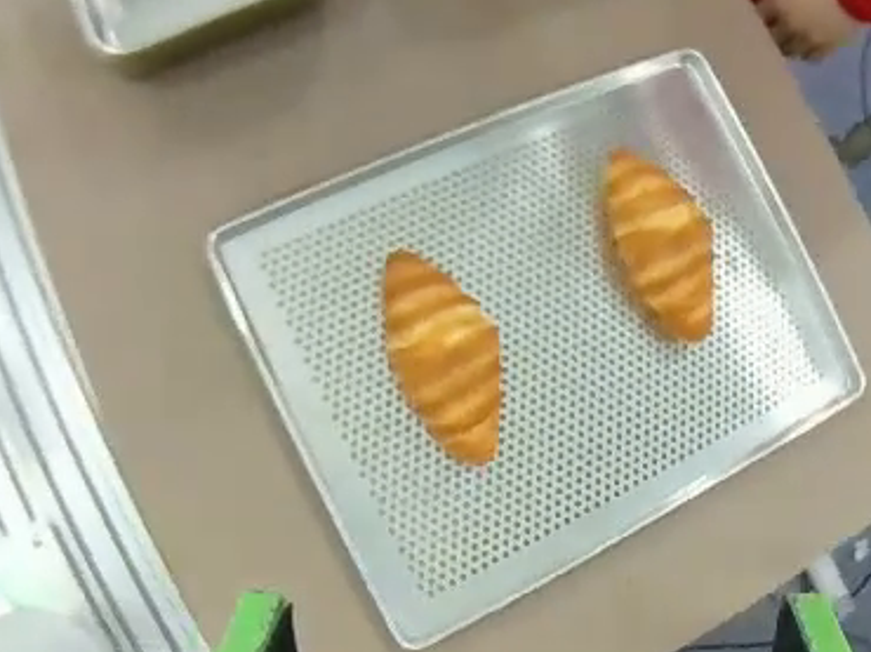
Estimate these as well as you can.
Operator: Pushing it toward the image centre, which direction does the tray located at (622, 420) go: left or right?
Robot: left
Operator: Would cropping away the left half of this picture keep the part of the tray located at (622, 420) in view?
Robot: yes
